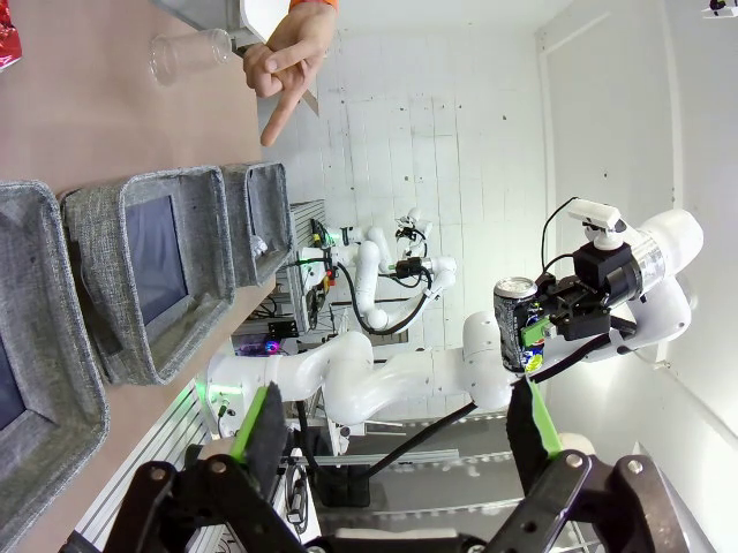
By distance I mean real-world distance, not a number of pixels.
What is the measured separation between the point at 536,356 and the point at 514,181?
325.4 cm

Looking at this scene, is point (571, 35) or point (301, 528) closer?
point (301, 528)

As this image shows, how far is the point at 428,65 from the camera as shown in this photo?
3.133 metres

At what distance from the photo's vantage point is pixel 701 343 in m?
1.570

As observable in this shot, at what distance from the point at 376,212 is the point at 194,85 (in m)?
2.901

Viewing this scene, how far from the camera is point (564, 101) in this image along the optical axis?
2818 mm

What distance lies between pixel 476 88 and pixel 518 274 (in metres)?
1.691

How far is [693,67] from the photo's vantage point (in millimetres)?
1329

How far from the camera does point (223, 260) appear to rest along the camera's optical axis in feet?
2.056

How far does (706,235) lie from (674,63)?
2.836ft

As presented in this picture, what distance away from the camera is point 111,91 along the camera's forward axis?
41.0 cm

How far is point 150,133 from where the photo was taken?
1.680 ft

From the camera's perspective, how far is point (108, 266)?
0.339m

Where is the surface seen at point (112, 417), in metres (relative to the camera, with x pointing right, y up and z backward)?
(-0.299, -0.155, -0.400)

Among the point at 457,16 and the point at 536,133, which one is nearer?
the point at 457,16

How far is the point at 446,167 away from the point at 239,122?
9.042 ft

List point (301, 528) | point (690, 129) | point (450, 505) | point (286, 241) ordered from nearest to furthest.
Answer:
point (286, 241)
point (301, 528)
point (690, 129)
point (450, 505)

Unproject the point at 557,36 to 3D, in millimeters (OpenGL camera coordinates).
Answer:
(1446, 1933, -2644)

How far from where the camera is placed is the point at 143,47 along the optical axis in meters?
0.468

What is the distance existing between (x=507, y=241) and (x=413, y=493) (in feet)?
7.862

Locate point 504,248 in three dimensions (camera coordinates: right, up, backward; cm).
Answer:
(117.1, 31.2, -358.4)

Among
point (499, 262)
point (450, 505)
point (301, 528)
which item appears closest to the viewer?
point (301, 528)
